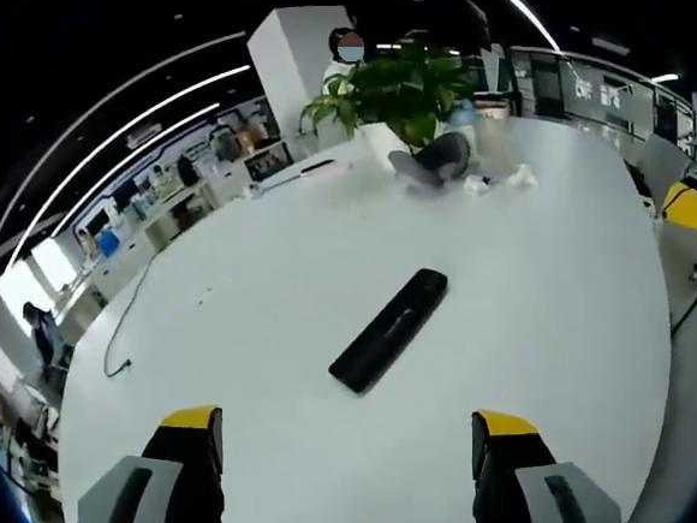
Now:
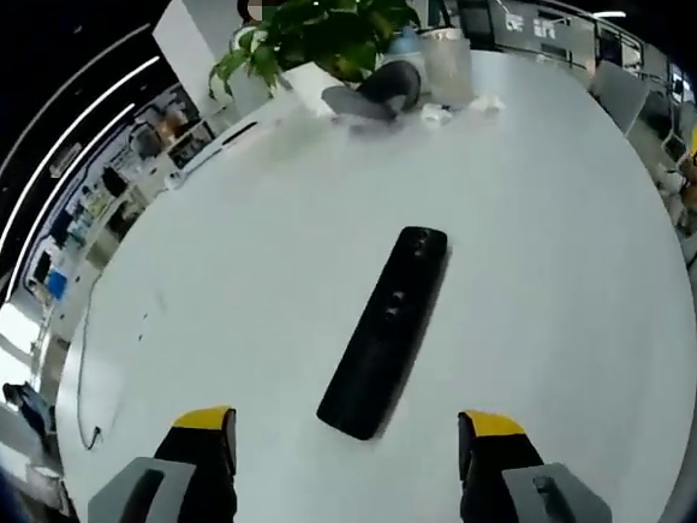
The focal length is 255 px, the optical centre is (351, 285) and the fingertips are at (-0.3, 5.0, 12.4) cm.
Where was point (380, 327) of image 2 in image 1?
[387, 327]
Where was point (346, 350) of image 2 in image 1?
[360, 335]
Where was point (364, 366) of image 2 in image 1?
[369, 348]
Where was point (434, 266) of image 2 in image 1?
[434, 297]
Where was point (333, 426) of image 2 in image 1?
[339, 379]
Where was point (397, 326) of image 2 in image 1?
[397, 328]
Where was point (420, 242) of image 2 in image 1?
[430, 280]
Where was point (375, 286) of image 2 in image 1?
[391, 302]
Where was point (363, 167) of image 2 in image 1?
[408, 220]
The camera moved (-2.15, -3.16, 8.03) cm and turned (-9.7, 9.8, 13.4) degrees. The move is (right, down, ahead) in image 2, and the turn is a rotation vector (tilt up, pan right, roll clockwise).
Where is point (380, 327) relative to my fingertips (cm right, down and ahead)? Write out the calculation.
Match in image 1: (387, 327)
Lens distortion: small
With the camera's turn undone = (387, 327) rotated by (9.7, -9.8, -13.4) degrees = (347, 279)
Shift in y = 279 - 327 = -48 px
Pixels from centre = 279 - 285 = -6 px
Depth = (focal length * move down - pixels from centre * move ahead) / shift = (255 * (-3.16) - (-6) * 8.03) / (-48) = (-805.8 - (-48.18)) / (-48) = -757.62 / (-48) = 15.8 cm
Right of the camera = (x - centre x) * depth / focal length = (380 - 351) * 15.8 / 255 = 1.8 cm
Down from the camera = (y - centre y) * depth / focal length = (327 - 285) * 15.8 / 255 = 2.6 cm
From the fingertips = (right, down, depth) - fingertips = (1.8, 2.6, 15.8) - (-0.3, 5.0, 12.4) = (2.1, -2.4, 3.4) cm
Between the fingers? no
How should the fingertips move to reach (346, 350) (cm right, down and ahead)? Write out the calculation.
Match in image 1: (360, 335)
Lens distortion: small
With the camera's turn undone = (360, 335) rotated by (9.7, -9.8, -13.4) degrees = (323, 293)
Shift in y = 293 - 350 = -57 px
Pixels from centre = 293 - 285 = 8 px
Depth = (focal length * move down - pixels from centre * move ahead) / shift = (255 * (-3.16) - 8 * 8.03) / (-57) = (-805.8 - 64.24) / (-57) = -870.04 / (-57) = 15.3 cm
Right of the camera = (x - centre x) * depth / focal length = (346 - 351) * 15.3 / 255 = -0.3 cm
Down from the camera = (y - centre y) * depth / focal length = (350 - 285) * 15.3 / 255 = 3.9 cm
From the fingertips = (right, down, depth) - fingertips = (-0.3, 3.9, 15.3) - (-0.3, 5.0, 12.4) = (0.0, -1.1, 2.9) cm
Between the fingers? no
